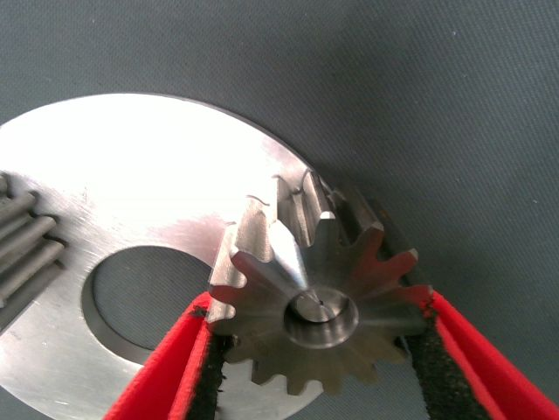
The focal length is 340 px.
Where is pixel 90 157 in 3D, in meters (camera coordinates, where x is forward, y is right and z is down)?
(0.091, -0.053, -0.013)

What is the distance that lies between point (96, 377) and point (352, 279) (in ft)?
0.360

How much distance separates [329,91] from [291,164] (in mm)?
23

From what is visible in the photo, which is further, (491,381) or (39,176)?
(39,176)

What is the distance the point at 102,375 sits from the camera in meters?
0.121

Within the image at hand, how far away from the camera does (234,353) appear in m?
0.075

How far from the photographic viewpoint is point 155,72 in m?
0.090

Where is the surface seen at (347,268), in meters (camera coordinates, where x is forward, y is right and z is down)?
(0.067, 0.012, 0.013)

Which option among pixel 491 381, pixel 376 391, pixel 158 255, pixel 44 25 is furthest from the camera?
pixel 376 391

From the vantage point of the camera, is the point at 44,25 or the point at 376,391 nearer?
the point at 44,25

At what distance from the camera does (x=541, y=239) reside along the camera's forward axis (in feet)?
0.382

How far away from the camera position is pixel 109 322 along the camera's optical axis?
0.119 metres

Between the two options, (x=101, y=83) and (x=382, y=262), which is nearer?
(x=382, y=262)

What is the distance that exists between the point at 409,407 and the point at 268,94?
145 mm

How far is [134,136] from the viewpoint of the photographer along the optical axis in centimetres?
8.9

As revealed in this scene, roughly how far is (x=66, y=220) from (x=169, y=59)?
0.055 metres

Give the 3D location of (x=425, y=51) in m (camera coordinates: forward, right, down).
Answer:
(0.092, 0.039, -0.042)

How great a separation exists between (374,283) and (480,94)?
0.068 meters

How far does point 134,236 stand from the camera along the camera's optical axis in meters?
0.100

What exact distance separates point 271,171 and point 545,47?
8.4cm

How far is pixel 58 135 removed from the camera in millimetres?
88

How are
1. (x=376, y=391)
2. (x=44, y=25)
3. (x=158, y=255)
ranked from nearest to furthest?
(x=44, y=25) < (x=158, y=255) < (x=376, y=391)

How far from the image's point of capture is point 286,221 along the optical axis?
0.239ft
